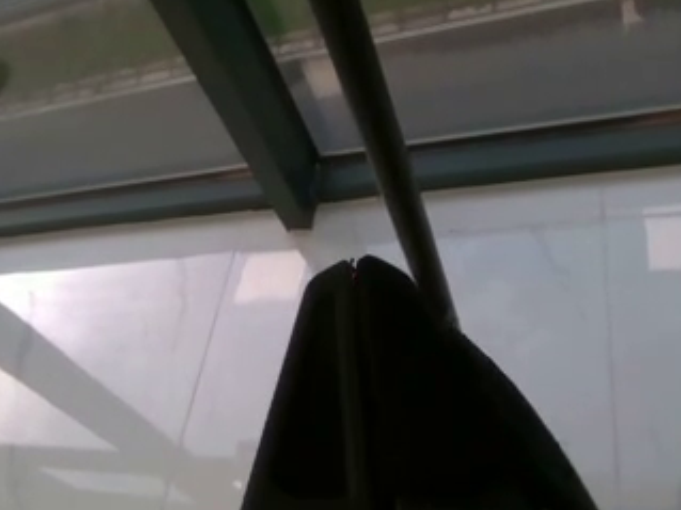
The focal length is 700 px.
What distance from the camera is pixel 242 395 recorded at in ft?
4.611

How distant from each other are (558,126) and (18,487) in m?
1.385

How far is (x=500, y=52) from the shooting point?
4.442ft

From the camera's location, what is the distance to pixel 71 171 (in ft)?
5.904

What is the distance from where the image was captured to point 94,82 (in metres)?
1.516

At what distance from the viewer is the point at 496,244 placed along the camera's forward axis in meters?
1.422

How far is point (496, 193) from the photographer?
4.892 ft

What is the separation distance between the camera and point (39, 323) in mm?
1710

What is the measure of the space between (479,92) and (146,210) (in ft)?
2.814

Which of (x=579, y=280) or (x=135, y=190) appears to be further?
(x=135, y=190)

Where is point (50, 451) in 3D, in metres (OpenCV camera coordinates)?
(-0.648, 0.437, 1.478)

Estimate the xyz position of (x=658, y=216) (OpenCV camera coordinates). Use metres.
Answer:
(0.588, -0.069, 1.341)

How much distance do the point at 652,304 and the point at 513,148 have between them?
42.8 cm

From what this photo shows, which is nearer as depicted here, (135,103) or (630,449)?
(630,449)

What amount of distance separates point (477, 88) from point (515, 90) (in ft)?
0.243

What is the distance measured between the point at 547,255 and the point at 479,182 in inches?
9.13

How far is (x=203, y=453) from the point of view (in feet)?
4.454

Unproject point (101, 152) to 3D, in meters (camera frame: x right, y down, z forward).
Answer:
(-0.601, -0.255, 1.717)

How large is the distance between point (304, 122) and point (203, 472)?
2.565ft

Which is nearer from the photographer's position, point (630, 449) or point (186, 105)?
point (630, 449)

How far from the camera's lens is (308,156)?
62.64 inches
